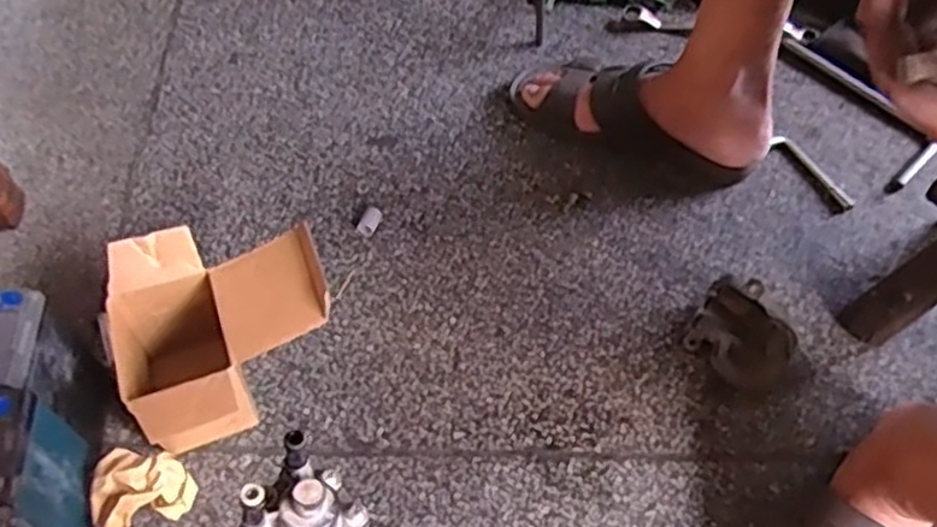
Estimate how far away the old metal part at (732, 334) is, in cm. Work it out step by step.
Edges: (704, 296), (787, 367)
True size ≈ 9.6 cm
Size in pixels = √((787 − 704)² + (367 − 296)²) = 109 px
Focal length ≈ 820 px
Depth = focal length × true size ÷ size in pixels = 820 × 9.6 ÷ 109 = 72.2 cm
